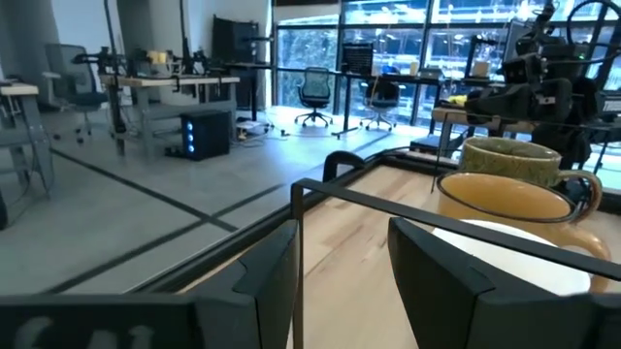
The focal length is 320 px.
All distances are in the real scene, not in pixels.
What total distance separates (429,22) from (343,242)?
5136 millimetres

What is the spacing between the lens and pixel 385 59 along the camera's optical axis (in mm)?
5115

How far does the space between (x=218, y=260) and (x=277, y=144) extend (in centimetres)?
425.4

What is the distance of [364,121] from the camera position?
5.618 metres

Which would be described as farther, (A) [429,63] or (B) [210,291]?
(A) [429,63]

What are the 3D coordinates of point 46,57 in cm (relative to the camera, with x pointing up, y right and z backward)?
(163.2, -362.4, -420.9)

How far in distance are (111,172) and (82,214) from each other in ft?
3.323

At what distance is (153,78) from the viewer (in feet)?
11.090

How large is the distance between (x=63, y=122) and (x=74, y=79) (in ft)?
3.734

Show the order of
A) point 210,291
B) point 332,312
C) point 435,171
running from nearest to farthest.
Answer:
point 210,291 < point 332,312 < point 435,171

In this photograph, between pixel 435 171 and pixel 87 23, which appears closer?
pixel 435 171

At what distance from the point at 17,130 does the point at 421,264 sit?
3280 millimetres

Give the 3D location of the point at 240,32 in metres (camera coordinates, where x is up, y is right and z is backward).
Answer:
(2.347, -1.183, -5.036)

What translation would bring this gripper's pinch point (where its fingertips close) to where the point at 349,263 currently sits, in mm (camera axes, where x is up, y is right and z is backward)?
(-90, 36, -293)

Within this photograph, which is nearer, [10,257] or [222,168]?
[10,257]

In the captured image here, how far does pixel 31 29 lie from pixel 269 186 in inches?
167.65

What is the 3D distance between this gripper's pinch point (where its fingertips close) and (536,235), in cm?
20.5

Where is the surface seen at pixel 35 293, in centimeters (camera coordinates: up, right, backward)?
(-57.7, -139.1, -155.5)

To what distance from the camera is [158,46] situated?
454.9cm

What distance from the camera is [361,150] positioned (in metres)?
4.331

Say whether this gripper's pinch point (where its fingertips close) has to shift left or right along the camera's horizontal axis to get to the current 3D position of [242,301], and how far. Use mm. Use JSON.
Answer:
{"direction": "left", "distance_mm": 22}

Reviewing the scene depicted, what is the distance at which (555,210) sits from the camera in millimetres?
272

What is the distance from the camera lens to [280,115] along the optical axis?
19.694 feet

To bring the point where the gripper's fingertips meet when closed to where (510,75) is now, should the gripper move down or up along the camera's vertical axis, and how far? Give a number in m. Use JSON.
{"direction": "up", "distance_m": 0.207}

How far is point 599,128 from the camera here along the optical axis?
58.1cm

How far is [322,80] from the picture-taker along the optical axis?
5697mm

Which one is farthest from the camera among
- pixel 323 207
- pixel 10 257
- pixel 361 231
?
pixel 10 257
